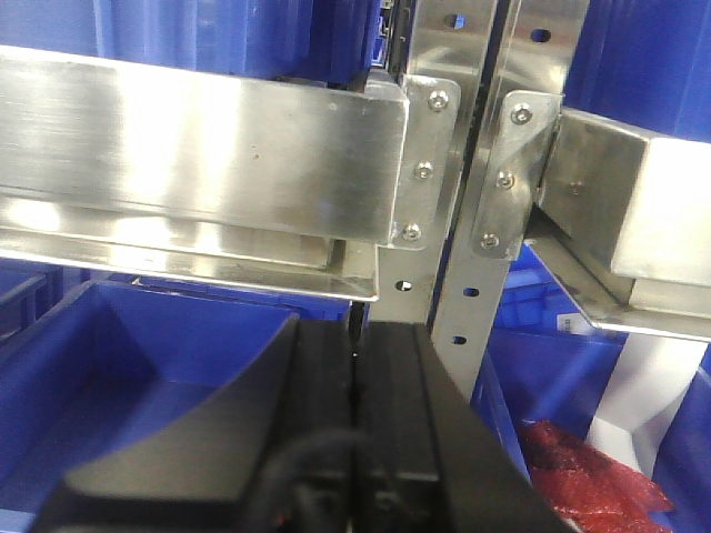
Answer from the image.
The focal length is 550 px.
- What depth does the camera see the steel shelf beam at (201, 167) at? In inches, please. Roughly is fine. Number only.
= 10
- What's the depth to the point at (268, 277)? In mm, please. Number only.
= 274
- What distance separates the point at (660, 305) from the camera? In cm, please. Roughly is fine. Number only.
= 30
